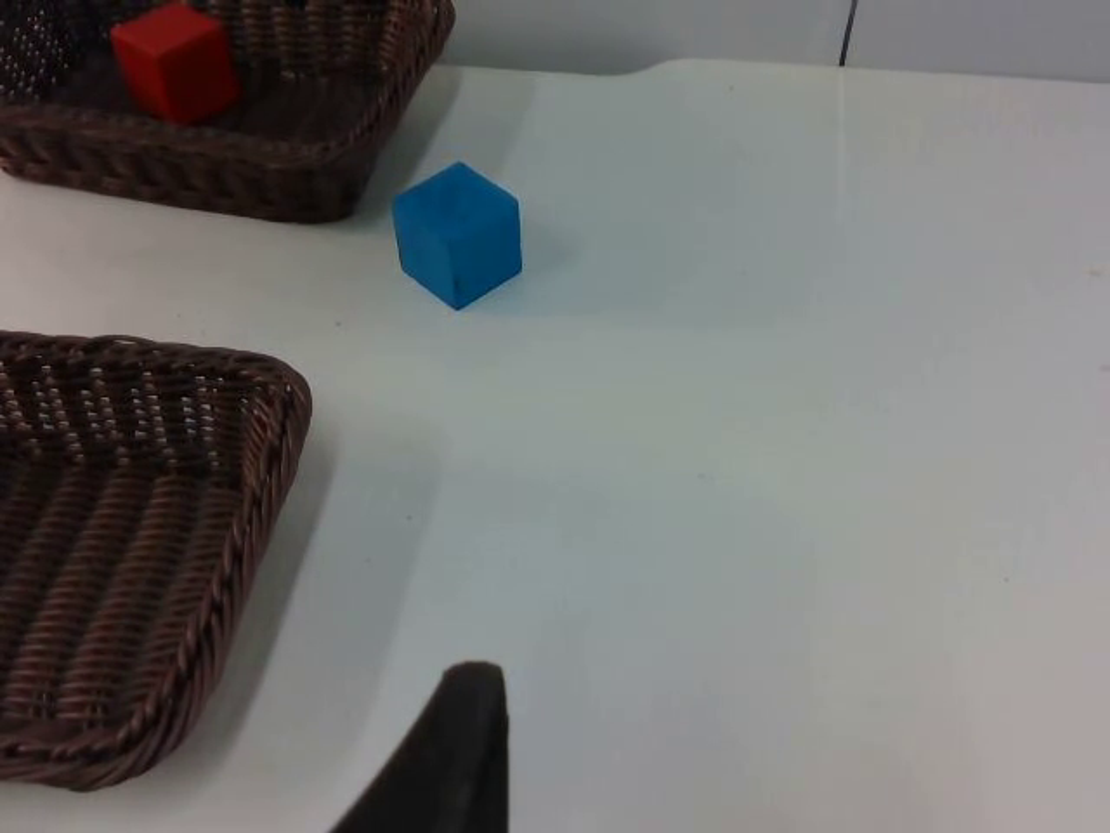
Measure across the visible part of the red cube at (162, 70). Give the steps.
True size ≈ 6.8 cm
Opposite edges: (127, 85), (228, 44)
Apparent size = √((228 − 127)² + (85 − 44)²) = 109 px
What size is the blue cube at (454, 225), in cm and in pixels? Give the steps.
True size ≈ 6.5 cm
Opposite edges: (426, 180), (492, 286)
Apparent size = √((492 − 426)² + (286 − 180)²) = 125 px
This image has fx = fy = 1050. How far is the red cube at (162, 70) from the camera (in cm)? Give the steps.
Distance from the camera = focal length × true size / apparent size = 1050 × 6.8 / 109 = 65.5 cm
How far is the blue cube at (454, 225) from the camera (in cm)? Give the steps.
Distance from the camera = focal length × true size / apparent size = 1050 × 6.5 / 125 = 54.6 cm
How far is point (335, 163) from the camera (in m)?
0.563
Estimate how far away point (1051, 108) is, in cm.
69.1
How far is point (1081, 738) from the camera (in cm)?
40.7
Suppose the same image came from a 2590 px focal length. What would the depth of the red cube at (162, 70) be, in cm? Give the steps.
Distance from the camera = focal length × true size / apparent size = 2590 × 6.8 / 109 = 161.6 cm
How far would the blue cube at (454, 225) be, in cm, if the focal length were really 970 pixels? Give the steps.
Distance from the camera = focal length × true size / apparent size = 970 × 6.5 / 125 = 50.4 cm
